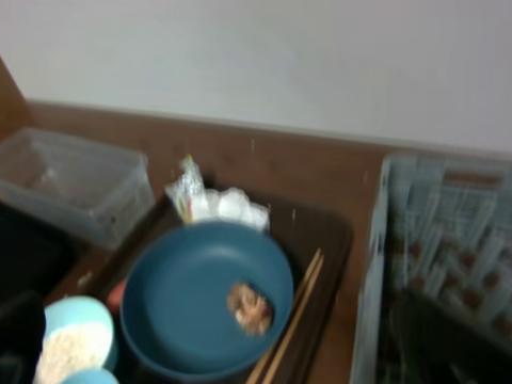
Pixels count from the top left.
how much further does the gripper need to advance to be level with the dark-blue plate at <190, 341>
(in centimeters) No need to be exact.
22 cm

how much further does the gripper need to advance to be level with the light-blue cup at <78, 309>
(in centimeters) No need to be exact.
24 cm

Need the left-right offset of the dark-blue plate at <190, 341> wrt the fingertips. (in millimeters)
Left: 34 mm

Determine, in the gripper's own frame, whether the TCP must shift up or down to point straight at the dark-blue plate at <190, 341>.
Down

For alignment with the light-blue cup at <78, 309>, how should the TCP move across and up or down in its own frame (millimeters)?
Left: 170 mm, then down: 232 mm

